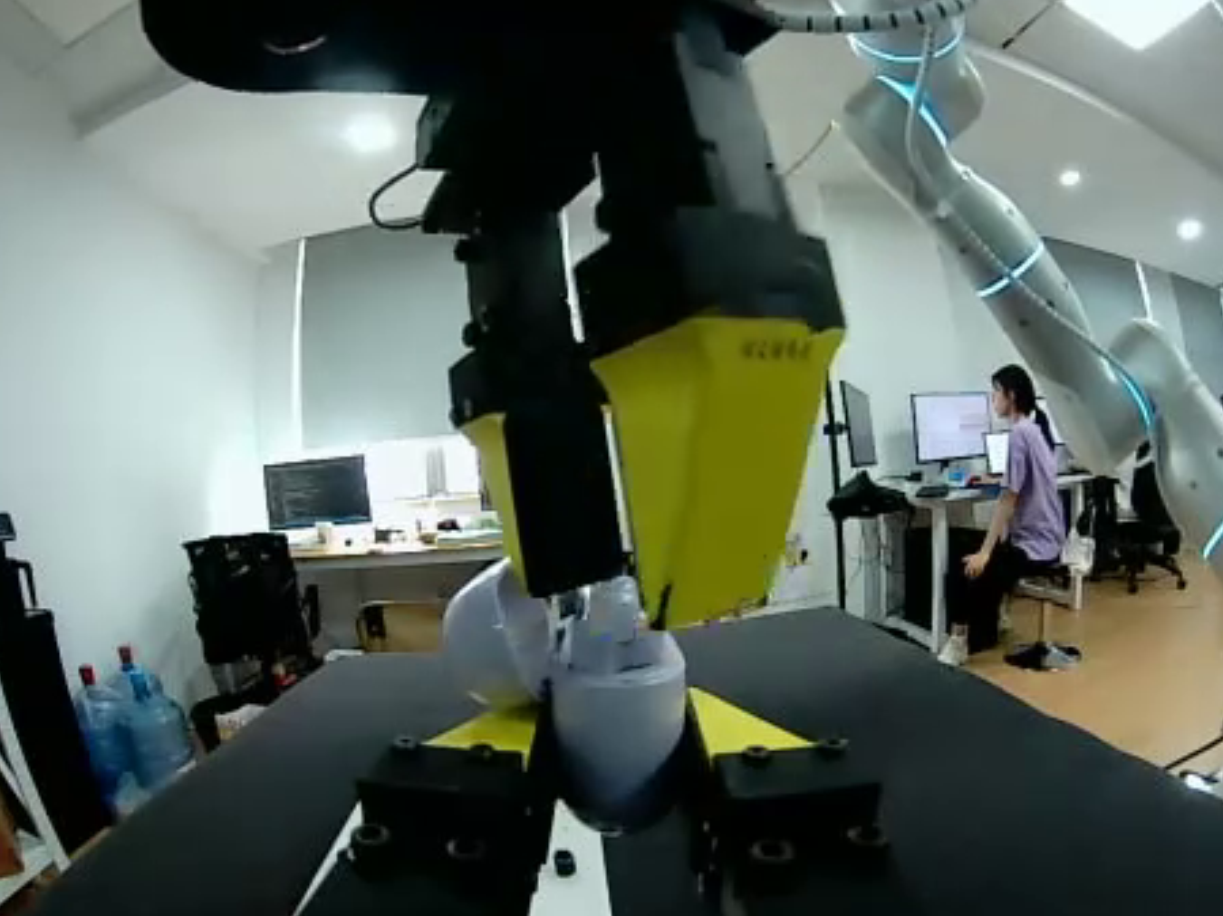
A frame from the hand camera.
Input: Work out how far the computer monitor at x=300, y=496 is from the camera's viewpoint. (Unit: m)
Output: 2.562 m.
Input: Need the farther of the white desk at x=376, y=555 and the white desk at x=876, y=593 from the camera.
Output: The white desk at x=876, y=593.
